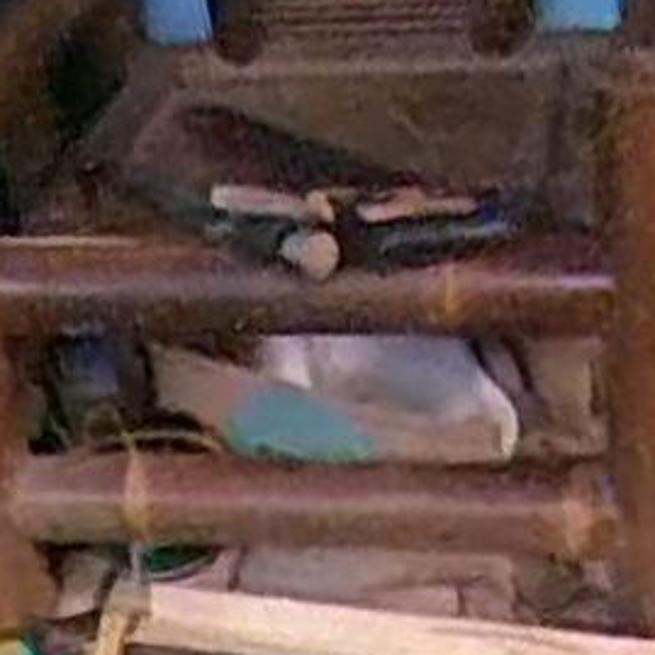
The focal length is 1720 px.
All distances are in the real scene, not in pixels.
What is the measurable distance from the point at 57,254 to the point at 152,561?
31.2 cm

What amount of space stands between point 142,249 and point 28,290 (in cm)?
9.1

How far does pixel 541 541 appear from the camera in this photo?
1319mm

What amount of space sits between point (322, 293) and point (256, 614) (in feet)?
1.090

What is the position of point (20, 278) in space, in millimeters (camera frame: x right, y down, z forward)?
(-226, -36, 1256)

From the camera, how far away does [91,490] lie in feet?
4.545

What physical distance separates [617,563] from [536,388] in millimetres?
245

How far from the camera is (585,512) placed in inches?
51.10

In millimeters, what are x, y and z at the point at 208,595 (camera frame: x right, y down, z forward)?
(-99, 221, 1431)

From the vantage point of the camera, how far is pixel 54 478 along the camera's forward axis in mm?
1388

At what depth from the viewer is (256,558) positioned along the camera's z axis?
1.453 metres

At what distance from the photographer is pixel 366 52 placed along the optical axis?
1547mm

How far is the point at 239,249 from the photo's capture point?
47.71 inches

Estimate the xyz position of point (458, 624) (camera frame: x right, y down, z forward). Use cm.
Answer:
(10.2, 23.1, 136.4)

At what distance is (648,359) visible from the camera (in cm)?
145.4

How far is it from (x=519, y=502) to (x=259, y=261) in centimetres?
27.1

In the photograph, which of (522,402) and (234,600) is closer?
(234,600)

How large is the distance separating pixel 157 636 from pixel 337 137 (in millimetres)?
492

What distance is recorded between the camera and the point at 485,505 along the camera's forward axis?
51.25 inches
